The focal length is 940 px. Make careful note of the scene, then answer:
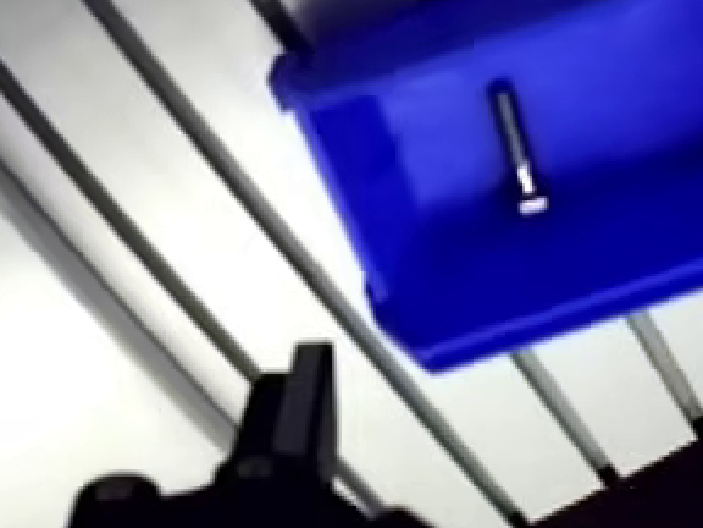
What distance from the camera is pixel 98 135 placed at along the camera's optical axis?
0.35 meters

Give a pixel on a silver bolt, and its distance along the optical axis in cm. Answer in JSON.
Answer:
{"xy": [513, 150], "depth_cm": 33.3}

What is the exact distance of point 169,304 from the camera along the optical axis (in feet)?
1.25

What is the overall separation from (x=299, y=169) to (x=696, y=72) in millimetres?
153

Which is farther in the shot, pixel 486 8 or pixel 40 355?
pixel 40 355

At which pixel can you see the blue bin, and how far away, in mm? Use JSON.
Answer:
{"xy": [357, 150], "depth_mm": 324}

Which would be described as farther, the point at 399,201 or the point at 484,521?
the point at 484,521

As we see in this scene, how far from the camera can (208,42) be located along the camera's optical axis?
32.8 cm

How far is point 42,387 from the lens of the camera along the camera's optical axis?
39.4 cm

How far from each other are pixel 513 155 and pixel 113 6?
155 millimetres

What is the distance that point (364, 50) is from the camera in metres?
0.29

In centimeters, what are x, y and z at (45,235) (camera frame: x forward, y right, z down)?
(36.2, -12.3, -1.1)

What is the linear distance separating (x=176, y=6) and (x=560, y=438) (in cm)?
24.8

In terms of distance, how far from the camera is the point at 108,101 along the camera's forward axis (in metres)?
0.34

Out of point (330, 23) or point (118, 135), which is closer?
point (330, 23)

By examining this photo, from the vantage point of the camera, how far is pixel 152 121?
1.126ft

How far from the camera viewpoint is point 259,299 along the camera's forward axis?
380 millimetres

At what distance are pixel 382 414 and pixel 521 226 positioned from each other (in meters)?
0.11

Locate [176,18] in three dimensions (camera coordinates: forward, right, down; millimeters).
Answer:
(324, -63, -87)
